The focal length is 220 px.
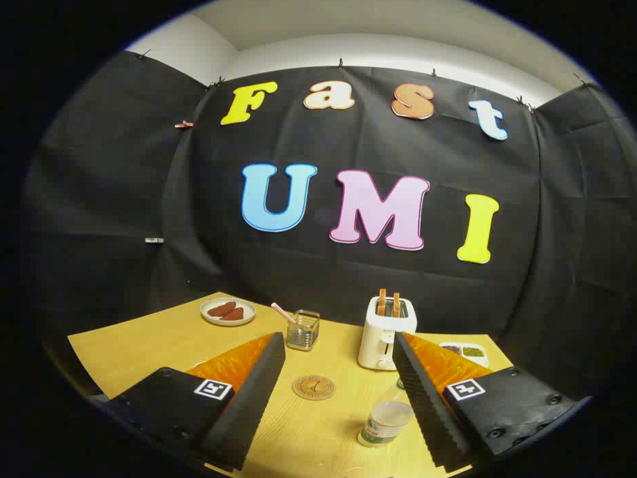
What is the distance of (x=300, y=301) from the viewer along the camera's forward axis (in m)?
0.846

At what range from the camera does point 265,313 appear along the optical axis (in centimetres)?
75.0

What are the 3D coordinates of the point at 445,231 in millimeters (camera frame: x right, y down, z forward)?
(451, -33, 710)

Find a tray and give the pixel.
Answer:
[468, 349]

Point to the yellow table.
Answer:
(139,345)

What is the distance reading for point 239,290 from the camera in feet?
3.048

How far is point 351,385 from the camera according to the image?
1.221 ft

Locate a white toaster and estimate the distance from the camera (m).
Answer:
[385, 333], 0.425 m

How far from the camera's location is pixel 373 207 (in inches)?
30.21

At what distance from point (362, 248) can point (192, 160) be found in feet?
3.264

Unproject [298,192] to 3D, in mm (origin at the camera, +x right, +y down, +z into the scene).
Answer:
(-77, -200, 832)

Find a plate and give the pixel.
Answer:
(229, 311)

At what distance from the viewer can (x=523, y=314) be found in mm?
583

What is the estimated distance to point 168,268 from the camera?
0.989 metres

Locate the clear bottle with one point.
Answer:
(387, 418)

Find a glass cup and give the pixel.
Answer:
(304, 329)

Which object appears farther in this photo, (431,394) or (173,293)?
(173,293)

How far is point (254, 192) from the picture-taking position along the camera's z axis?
0.879 metres

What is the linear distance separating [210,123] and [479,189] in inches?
52.48

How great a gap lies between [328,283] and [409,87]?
1049 mm

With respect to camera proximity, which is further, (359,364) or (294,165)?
(294,165)

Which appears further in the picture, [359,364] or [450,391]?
[359,364]

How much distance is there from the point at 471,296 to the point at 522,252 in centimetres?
31.5
